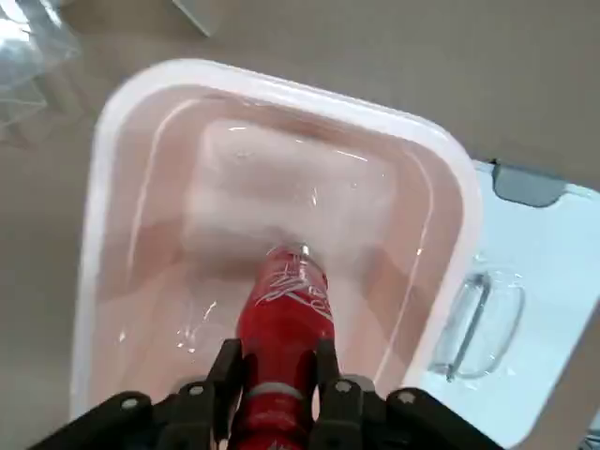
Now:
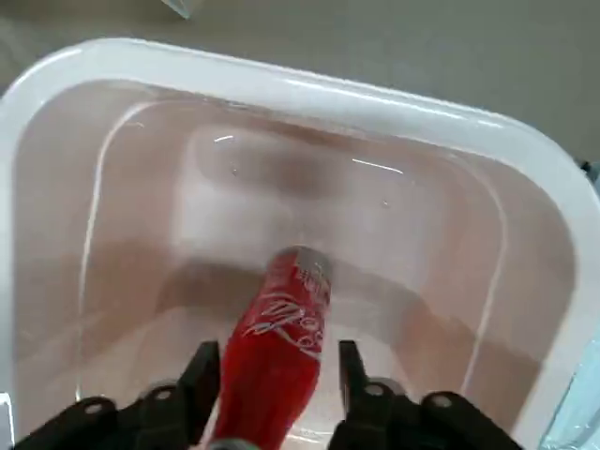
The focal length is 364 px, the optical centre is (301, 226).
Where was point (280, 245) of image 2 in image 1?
[274, 214]
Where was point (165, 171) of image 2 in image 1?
[186, 153]
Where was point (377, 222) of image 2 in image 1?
[348, 198]
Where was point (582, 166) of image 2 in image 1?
[491, 161]
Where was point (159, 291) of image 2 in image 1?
[175, 251]
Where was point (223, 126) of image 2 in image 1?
[234, 118]
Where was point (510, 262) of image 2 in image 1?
[435, 216]
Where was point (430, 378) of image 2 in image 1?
[385, 307]
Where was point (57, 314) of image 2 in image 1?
[121, 251]
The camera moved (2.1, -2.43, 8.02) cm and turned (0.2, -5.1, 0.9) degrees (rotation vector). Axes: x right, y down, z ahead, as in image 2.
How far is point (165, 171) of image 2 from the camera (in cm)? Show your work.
Same point in image 1: (186, 153)
Lens distortion: small
Without the rotation = (186, 153) rotated by (-0.2, 5.1, -0.9) degrees = (220, 158)
Parallax in x = 220 - 165 = 55 px
Pixels from centre = 220 - 301 = -81 px
Depth = (focal length * move right - pixels from centre * move ahead) / parallax = (364 * 2.1 - (-81) * 8.02) / 55 = (764.4 - (-649.62)) / 55 = 1414.02 / 55 = 25.7 cm
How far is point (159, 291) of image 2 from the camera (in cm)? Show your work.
Same point in image 1: (175, 251)
Lens distortion: small
Without the rotation = (175, 251) rotated by (-0.2, 5.1, -0.9) degrees = (211, 253)
Parallax in x = 211 - 159 = 52 px
Pixels from centre = 211 - 301 = -90 px
Depth = (focal length * move right - pixels from centre * move ahead) / parallax = (364 * 2.1 - (-90) * 8.02) / 52 = (764.4 - (-721.8)) / 52 = 1486.2 / 52 = 28.6 cm
